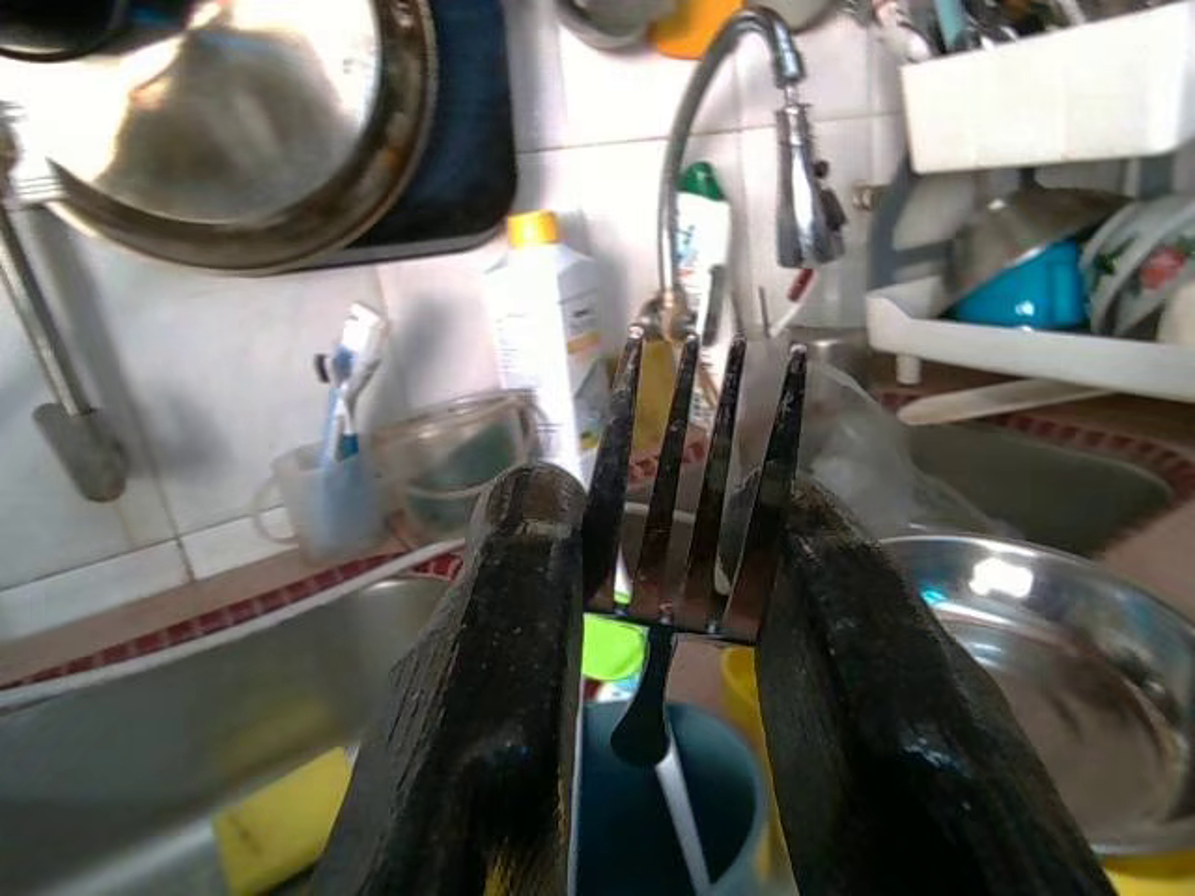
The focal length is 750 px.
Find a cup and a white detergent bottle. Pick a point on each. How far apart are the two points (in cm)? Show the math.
Cup: pixel (329, 499), depth ~ 53.6 cm
White detergent bottle: pixel (546, 288), depth ~ 55.6 cm
Offset in the image plane ~ 21.9 cm
Depth offset = 55.6 - 53.6 = 2.0 cm
Total distance = sqrt(offset in the image plane**2 + depth offset**2) = sqrt(21.9**2 + 2.0**2) = 22.0 cm
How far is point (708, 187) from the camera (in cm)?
66.0
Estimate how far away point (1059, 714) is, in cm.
24.8
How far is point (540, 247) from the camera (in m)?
0.57
